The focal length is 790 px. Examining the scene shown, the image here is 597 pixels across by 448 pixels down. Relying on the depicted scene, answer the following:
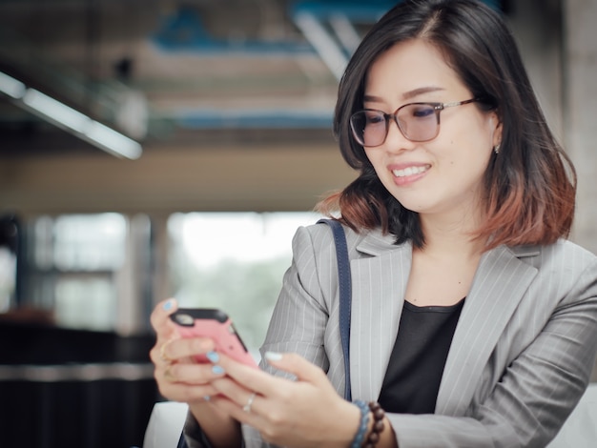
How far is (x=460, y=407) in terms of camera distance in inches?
60.7

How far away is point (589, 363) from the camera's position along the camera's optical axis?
1.60 metres

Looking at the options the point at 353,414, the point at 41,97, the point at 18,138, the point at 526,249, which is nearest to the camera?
the point at 353,414

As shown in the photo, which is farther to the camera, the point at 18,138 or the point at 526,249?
the point at 18,138

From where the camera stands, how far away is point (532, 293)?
1609 mm

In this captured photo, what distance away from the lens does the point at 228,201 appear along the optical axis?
12.6 m

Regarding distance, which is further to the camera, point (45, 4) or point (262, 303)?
point (262, 303)

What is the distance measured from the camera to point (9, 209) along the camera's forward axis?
42.1 feet

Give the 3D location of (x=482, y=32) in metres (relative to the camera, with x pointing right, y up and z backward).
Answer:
(0.38, 0.39, -1.63)

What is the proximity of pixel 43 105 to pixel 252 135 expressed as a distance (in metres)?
5.83

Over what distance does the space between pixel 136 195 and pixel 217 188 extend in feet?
4.31

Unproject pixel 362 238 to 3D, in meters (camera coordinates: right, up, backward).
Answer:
(0.15, -0.03, -1.79)

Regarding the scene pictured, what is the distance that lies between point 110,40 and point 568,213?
7.88 metres

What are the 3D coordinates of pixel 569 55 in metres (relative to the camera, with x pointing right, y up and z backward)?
(1.65, 1.02, -4.82)

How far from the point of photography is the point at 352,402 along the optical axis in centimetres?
145

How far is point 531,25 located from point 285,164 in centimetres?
699

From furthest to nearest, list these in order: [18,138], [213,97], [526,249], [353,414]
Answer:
[18,138]
[213,97]
[526,249]
[353,414]

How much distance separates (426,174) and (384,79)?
0.22 meters

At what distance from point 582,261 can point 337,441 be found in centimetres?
68

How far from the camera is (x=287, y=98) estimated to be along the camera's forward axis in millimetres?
10531

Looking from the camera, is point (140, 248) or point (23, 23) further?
point (140, 248)

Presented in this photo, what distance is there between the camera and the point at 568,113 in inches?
193

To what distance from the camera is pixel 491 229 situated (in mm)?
1669
